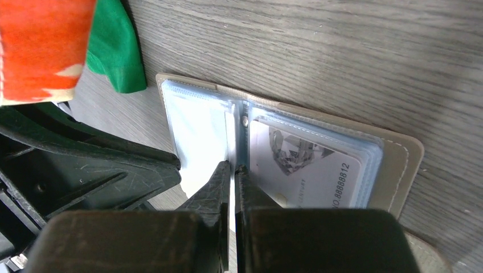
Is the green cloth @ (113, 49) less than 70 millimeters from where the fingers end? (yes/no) No.
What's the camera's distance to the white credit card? 116 millimeters.
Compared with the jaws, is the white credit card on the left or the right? Right.
